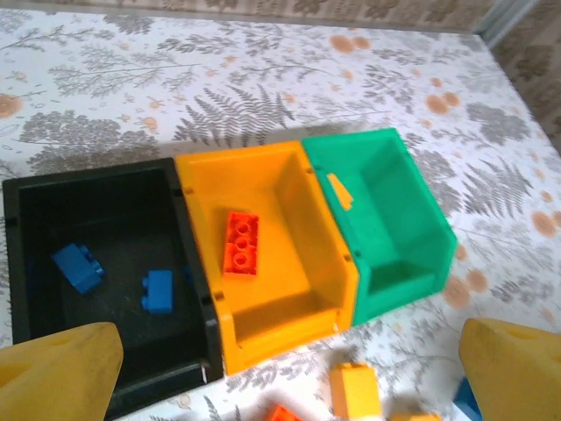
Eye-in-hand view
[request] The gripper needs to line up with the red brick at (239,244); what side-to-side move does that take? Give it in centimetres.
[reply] 4.5 to the left
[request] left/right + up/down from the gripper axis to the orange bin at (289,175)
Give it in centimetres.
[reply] 0.3 to the right, then 4.7 down
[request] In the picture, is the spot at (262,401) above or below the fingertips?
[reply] Below
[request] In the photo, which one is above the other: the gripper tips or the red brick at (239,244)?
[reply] The red brick at (239,244)
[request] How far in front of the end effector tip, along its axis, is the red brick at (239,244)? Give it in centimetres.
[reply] 21.6
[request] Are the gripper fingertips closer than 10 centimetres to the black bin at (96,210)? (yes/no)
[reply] No
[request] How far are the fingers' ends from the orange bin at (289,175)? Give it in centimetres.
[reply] 26.0
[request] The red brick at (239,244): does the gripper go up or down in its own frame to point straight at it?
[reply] down
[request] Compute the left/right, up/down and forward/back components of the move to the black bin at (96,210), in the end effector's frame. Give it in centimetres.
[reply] 16.9 to the left, then 6.0 down, then 20.2 forward
